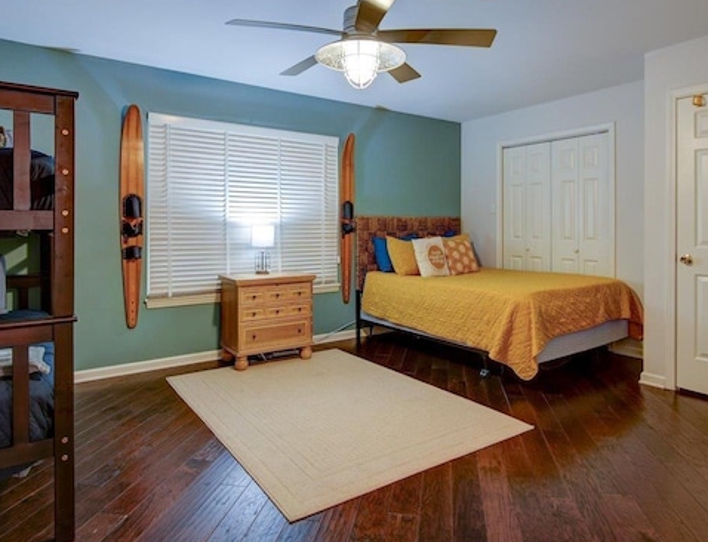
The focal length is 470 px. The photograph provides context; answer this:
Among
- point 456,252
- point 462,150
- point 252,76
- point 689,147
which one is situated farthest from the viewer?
point 462,150

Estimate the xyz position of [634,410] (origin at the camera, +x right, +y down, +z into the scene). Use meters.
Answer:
(1.82, 0.90, 3.08)

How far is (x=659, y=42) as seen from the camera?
125 inches

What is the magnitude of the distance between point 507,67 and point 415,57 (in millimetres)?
809

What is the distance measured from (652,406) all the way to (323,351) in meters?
2.66

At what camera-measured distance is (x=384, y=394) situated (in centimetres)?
334

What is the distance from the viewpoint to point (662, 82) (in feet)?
10.9

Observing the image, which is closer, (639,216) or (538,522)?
(538,522)

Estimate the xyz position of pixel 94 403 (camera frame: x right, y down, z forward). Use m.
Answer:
(-1.73, 0.87, 3.20)

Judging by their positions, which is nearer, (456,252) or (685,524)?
(685,524)

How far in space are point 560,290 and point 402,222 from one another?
2.13 meters

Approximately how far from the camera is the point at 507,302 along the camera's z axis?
3383 millimetres

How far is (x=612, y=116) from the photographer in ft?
14.0

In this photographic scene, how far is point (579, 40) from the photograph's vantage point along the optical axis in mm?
3120

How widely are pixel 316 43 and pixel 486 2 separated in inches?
47.7

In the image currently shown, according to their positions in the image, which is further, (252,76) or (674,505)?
(252,76)

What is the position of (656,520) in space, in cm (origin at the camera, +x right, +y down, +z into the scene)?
(121, 99, 193)

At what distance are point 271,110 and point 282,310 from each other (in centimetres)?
190

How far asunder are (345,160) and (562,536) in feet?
12.4

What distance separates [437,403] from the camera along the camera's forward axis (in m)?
3.18

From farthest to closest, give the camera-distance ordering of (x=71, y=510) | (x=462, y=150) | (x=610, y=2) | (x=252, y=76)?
1. (x=462, y=150)
2. (x=252, y=76)
3. (x=610, y=2)
4. (x=71, y=510)

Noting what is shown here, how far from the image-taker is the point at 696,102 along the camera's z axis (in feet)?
10.3

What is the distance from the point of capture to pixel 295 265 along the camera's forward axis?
15.1ft
